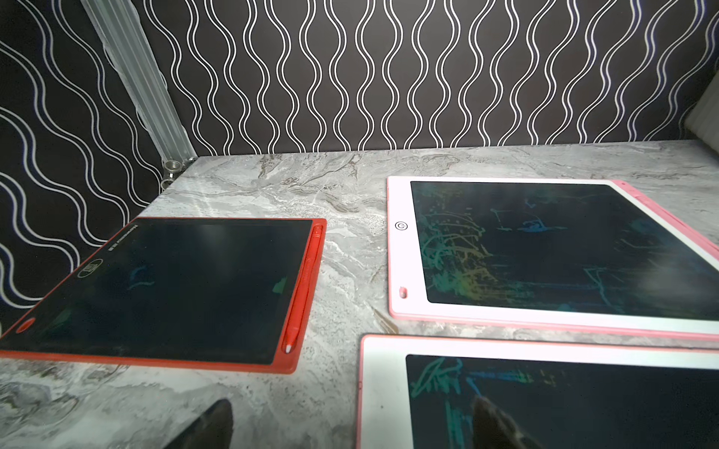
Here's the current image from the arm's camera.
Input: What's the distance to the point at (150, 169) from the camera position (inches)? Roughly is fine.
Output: 16 inches
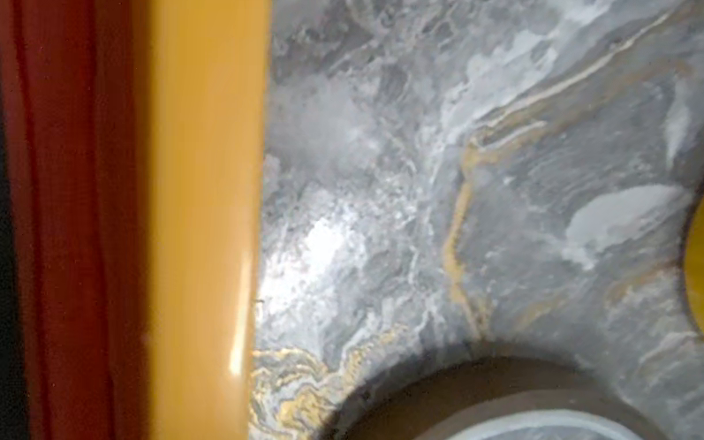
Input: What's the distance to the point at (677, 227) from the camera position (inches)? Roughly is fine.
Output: 6 inches
